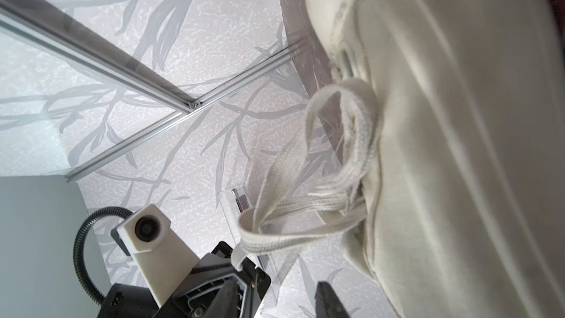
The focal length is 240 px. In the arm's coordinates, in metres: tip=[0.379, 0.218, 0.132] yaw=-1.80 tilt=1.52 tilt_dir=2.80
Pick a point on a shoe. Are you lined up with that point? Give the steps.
Shoe: pixel (469, 208)
Where the gripper would land if it went straight down: (443, 224)
Offset right in the picture ~ -0.004 m
Offset up in the picture ~ 0.002 m
Picture right, in the arm's axes = (cos(yaw), sin(yaw)) = (cos(-1.80), sin(-1.80)) = (-0.227, -0.974)
Picture up, in the arm's axes = (-sin(yaw), cos(yaw)) = (0.974, -0.227)
Move = offset right * picture right + offset up * picture up = -0.004 * (-0.227, -0.974) + 0.002 * (0.974, -0.227) = (0.003, 0.003) m
New position = tip + move = (0.379, 0.218) + (0.003, 0.003) = (0.382, 0.221) m
Length of the move = sqrt(0.003**2 + 0.003**2) = 0.004 m
Lined up (within 0.02 m)? 0.004 < 0.02, so yes
